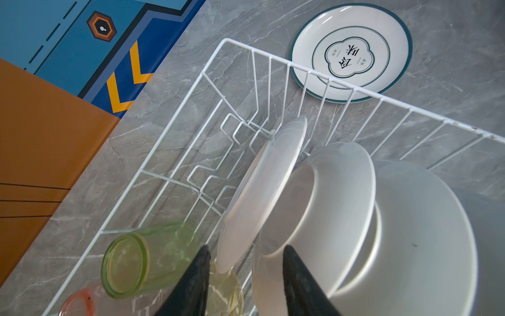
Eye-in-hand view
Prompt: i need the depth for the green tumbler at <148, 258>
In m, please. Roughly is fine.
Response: 0.20m

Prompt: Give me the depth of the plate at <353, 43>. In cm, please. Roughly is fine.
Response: 30cm

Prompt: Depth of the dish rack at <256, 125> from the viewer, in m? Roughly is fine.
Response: 0.32m

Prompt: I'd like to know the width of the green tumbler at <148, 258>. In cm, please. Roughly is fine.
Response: 7cm

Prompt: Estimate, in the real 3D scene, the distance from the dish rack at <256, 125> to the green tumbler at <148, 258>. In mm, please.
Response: 238mm

